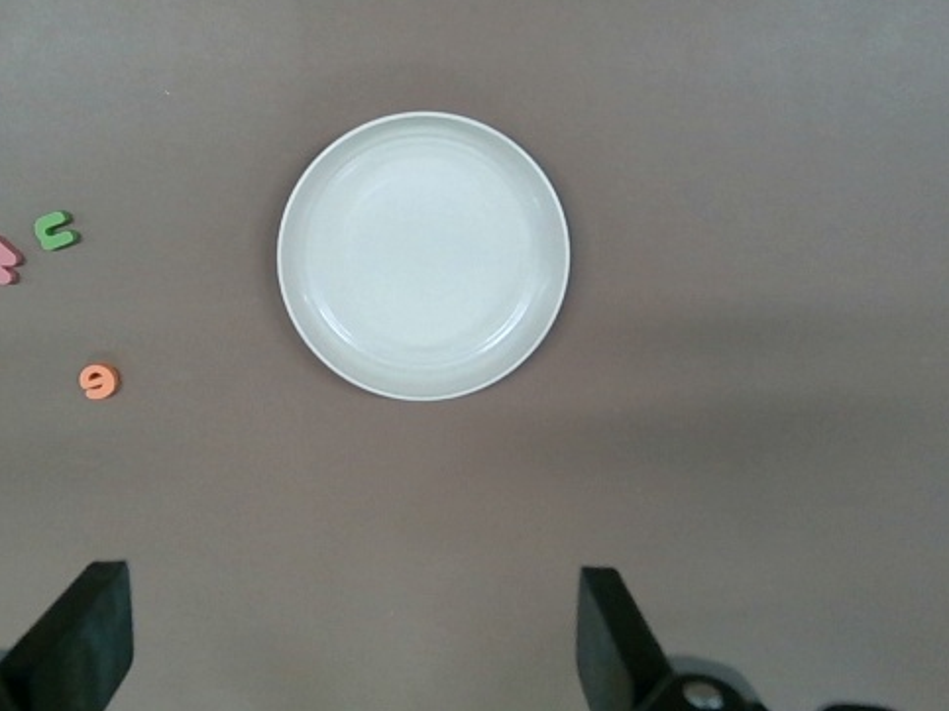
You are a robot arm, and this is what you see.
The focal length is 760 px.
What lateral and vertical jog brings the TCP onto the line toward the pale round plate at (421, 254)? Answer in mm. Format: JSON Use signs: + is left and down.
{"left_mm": -21, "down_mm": -53}
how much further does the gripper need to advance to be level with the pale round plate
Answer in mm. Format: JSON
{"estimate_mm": 380}
